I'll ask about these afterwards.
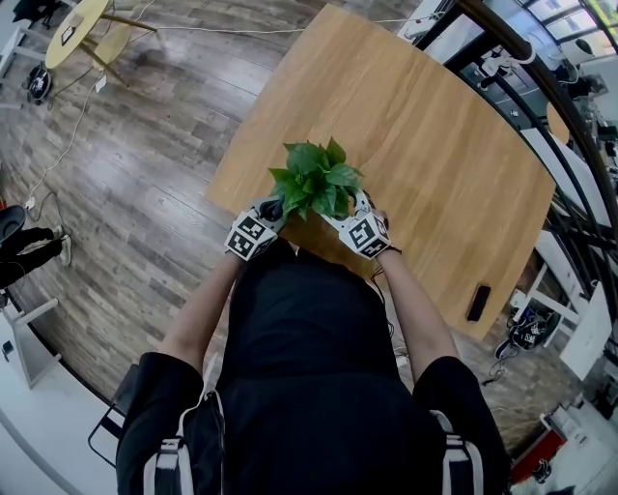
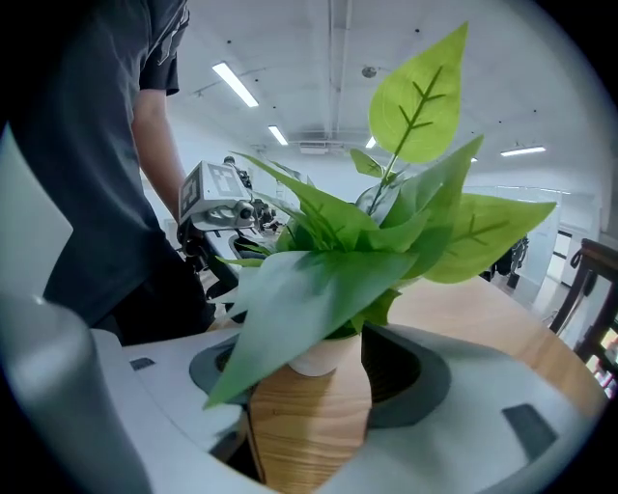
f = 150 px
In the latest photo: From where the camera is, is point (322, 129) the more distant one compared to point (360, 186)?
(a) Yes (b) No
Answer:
b
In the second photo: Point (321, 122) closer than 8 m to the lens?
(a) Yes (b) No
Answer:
a
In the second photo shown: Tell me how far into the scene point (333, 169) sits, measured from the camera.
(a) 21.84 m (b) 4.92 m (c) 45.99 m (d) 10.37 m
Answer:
b
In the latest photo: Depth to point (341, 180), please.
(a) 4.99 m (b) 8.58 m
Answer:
a
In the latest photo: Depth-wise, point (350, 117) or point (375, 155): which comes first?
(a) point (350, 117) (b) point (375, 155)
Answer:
a
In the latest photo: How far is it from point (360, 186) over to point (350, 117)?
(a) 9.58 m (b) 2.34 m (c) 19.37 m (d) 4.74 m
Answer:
b
